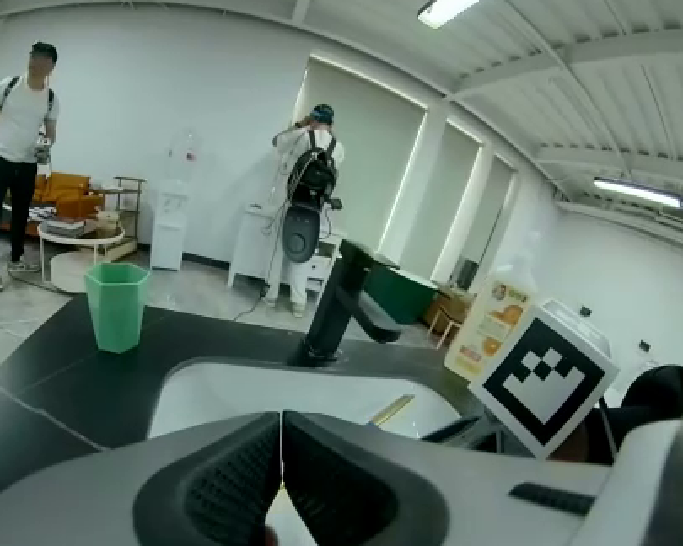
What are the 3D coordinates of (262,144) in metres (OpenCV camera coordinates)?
(-0.796, -1.406, 2.504)

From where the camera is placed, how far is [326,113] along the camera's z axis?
6.439 ft

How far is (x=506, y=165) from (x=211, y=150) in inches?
174.91

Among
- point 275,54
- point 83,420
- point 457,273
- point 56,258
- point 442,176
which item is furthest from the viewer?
point 457,273

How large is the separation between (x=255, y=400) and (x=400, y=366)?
282mm

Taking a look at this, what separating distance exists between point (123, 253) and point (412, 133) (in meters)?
3.713

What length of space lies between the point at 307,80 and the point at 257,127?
0.843m

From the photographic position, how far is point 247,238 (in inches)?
88.74

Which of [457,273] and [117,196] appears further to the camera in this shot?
[457,273]

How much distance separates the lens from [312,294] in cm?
291.8

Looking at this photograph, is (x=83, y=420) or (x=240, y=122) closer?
(x=83, y=420)

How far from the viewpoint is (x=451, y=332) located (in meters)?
3.054

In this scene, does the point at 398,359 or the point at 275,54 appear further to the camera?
the point at 275,54

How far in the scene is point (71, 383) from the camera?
15.2 centimetres

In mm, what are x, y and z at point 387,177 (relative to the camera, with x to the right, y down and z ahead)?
(615, -1231, 3304)

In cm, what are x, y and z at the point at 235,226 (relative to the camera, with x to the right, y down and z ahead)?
(-116.1, -53.4, 265.2)

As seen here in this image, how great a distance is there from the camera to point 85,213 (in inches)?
63.58

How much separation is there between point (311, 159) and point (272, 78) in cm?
140.1

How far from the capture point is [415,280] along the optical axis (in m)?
3.019

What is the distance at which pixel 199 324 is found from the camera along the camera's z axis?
13.51 inches

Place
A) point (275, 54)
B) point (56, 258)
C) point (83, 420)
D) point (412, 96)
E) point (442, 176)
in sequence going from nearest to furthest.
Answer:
point (83, 420), point (56, 258), point (275, 54), point (412, 96), point (442, 176)

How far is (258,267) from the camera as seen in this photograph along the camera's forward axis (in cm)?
238.7

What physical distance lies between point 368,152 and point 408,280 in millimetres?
1631
